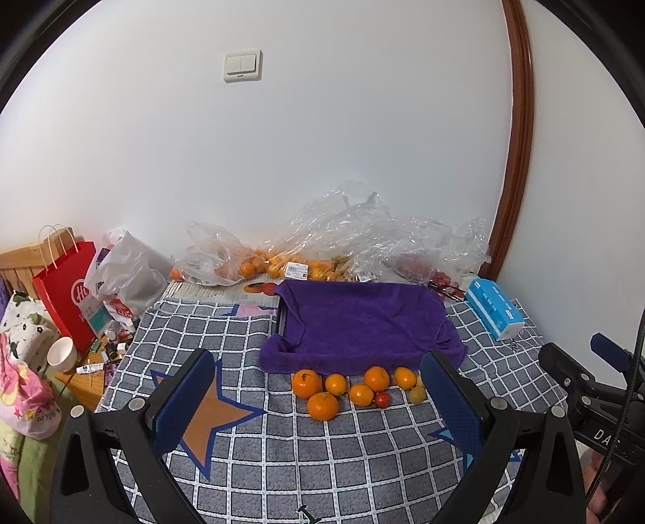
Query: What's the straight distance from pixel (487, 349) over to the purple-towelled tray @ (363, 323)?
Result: 26.9 centimetres
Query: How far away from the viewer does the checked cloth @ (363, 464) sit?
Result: 24.0 centimetres
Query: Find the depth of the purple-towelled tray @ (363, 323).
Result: 47.3 centimetres
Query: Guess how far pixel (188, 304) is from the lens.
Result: 47.0 centimetres
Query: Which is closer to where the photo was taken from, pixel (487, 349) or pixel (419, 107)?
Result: Pixel (487, 349)
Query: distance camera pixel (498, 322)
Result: 42.6 centimetres
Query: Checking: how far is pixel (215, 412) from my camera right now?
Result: 28.8 centimetres
